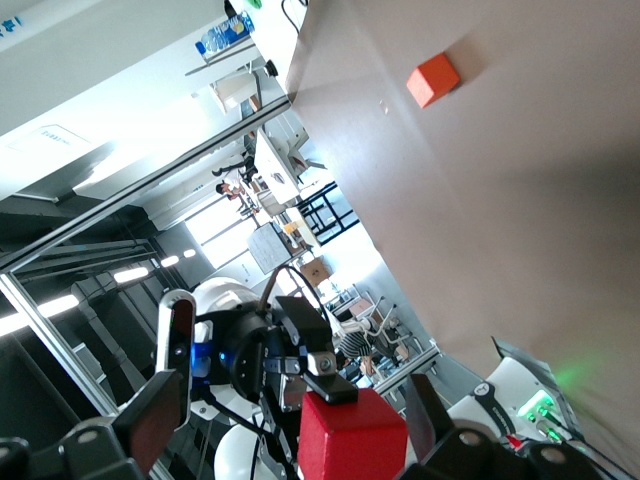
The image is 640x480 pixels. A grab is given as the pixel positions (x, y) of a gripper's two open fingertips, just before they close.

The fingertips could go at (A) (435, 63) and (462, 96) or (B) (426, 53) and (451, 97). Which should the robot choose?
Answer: B

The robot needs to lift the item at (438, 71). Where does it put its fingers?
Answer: [[423, 60], [449, 99]]

